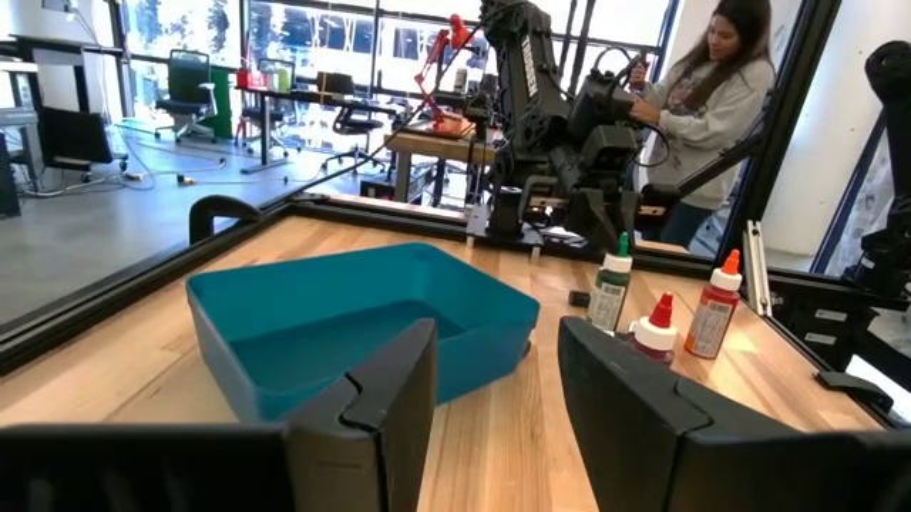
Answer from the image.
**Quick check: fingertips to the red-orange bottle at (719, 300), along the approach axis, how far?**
Moving straight along its axis, the tool tip reaches the level of the red-orange bottle at (719, 300) after 0.337m.

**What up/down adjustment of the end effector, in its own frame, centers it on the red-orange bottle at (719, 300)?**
In the gripper's own frame, the vertical correction needed to align with the red-orange bottle at (719, 300) is 0.146m down.

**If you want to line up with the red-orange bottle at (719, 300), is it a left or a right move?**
Aligning the TCP with the red-orange bottle at (719, 300) requires a shift to the right.

